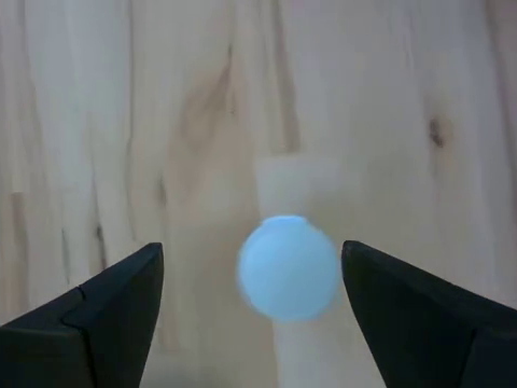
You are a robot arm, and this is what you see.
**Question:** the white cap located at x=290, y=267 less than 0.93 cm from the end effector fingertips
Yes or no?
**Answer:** no

